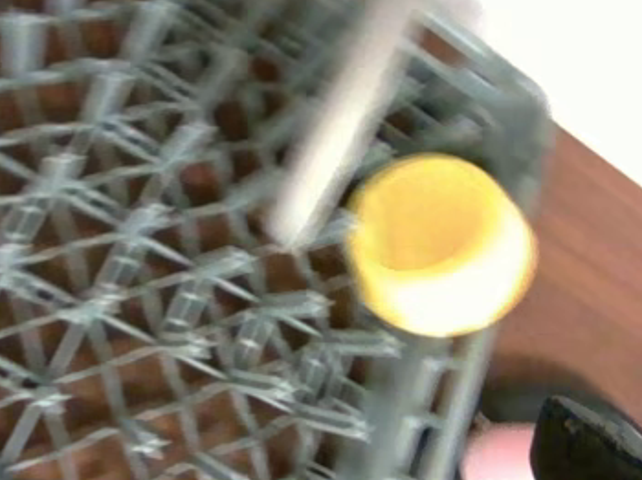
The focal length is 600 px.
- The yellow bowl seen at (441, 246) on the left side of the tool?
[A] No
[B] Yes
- A
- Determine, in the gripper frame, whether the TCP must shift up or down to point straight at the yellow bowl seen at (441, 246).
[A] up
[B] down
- B
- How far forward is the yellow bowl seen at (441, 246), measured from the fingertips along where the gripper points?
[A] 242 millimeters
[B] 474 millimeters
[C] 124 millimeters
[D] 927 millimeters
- A
